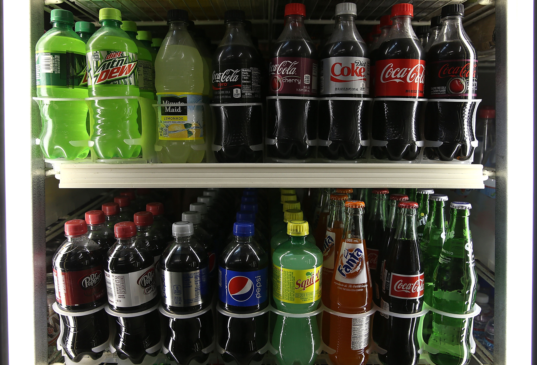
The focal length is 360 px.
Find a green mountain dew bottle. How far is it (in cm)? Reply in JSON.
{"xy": [62, 85], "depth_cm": 51.9}
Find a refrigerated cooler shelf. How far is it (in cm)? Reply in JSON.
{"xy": [269, 175], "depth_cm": 51.8}
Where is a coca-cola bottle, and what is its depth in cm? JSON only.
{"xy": [450, 91], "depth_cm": 52.0}
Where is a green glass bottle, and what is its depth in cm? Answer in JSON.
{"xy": [432, 251], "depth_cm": 63.4}
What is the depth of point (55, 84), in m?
0.513
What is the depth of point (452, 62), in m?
0.516
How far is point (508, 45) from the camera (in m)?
0.502
